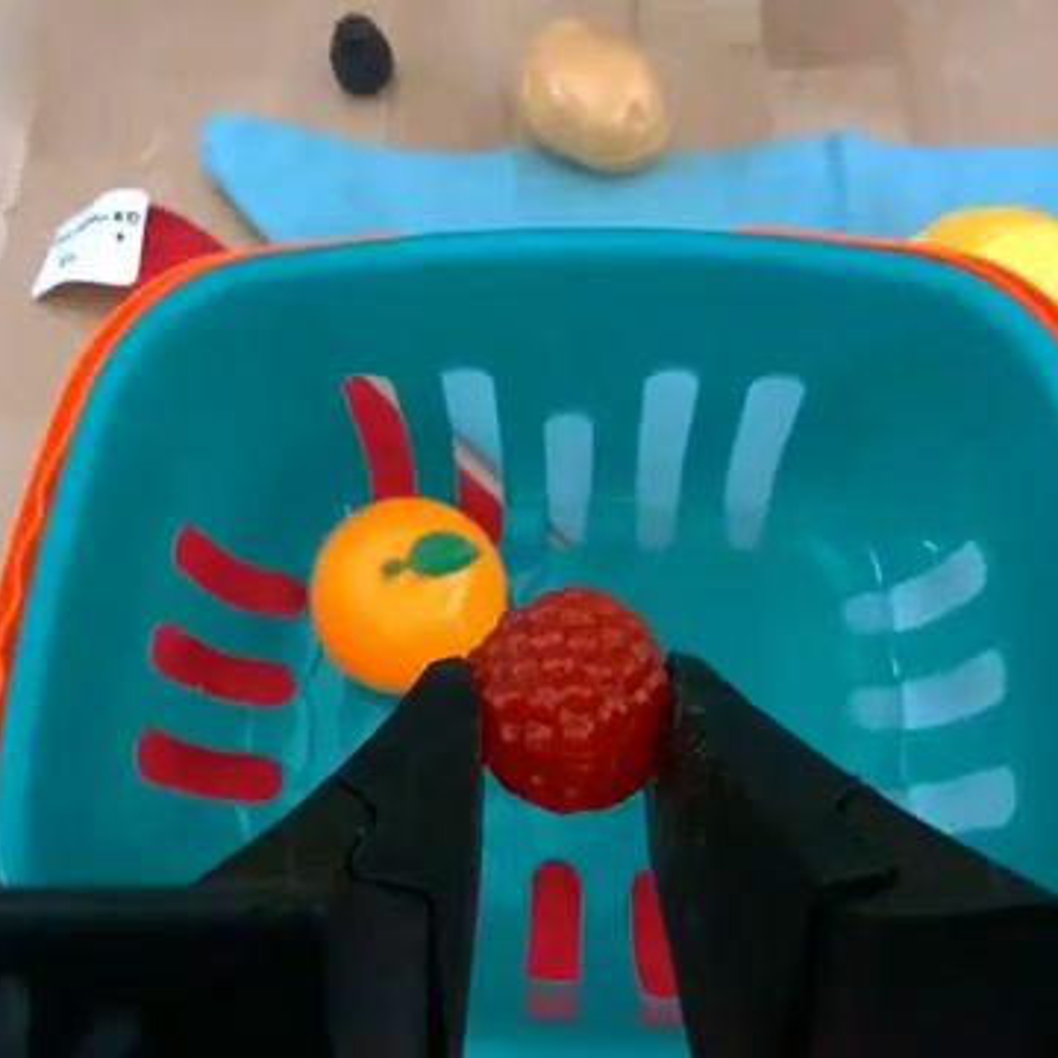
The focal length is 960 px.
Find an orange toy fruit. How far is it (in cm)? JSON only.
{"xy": [407, 592], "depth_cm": 23.6}
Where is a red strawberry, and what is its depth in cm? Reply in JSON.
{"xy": [571, 677], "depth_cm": 9.4}
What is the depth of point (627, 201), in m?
0.332
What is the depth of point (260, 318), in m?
0.223
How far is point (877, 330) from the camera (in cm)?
21.3
